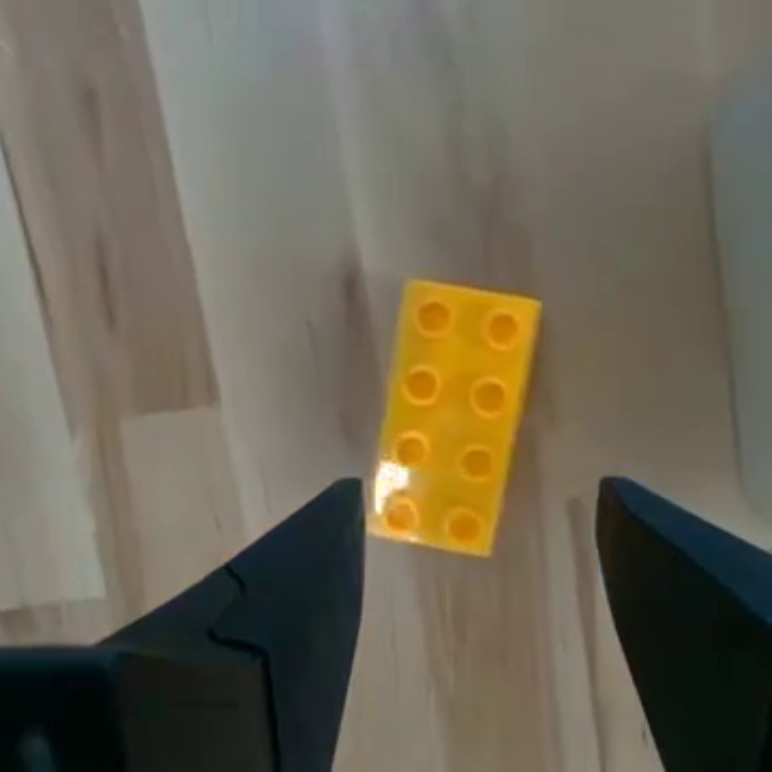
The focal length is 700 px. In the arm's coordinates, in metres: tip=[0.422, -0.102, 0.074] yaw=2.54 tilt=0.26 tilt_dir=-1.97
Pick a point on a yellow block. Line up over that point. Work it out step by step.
Yellow block: at (455, 419)
Going straight down, the gripper lands at: (480, 441)
Offset right in the image ≈ -0.006 m
Offset up in the image ≈ 0.005 m
Image right, in the arm's axes = (cos(yaw), sin(yaw)) = (cos(2.54), sin(2.54)) = (-0.824, 0.566)
Image up, in the arm's axes = (-sin(yaw), cos(yaw)) = (-0.566, -0.824)
Move = offset right × image right + offset up × image up = -0.006 × (-0.824, 0.566) + 0.005 × (-0.566, -0.824) = (0.002, -0.008) m
Goal = tip + move = (0.422, -0.102) + (0.002, -0.008) = (0.424, -0.110) m
Length of the move = √(0.002² + (-0.008)²) = 0.008 m
Lined up before the move (within 0.02 m)? 0.008 < 0.02, so yes
